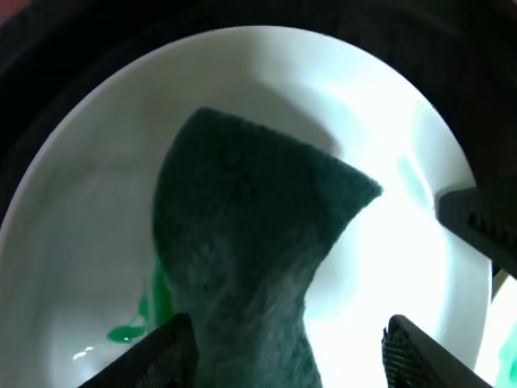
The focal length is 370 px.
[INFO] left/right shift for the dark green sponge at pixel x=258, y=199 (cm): left by 1.2
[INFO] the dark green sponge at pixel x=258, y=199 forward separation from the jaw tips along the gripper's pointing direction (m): 0.064
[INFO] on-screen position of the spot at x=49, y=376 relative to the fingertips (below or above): below
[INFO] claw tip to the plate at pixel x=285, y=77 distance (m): 0.099
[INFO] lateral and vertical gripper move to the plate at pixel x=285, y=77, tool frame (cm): left by 0.1, up by 5.3
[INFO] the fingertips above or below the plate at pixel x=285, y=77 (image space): below
